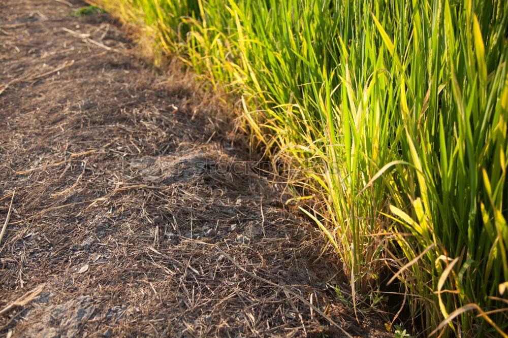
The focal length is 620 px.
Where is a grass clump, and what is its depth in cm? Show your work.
Location: (87, 11)
Edge pixels: (70, 13), (103, 9)
Span in the image = √((103 - 70)² + (13 - 9)²) = 33 px
Actual span ≈ 22.0 cm
Depth = focal length · actual span / span in the image = 620 · 22.0 / 33 = 413.3 cm
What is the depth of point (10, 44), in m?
3.62
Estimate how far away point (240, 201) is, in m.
2.65
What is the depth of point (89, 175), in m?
2.68
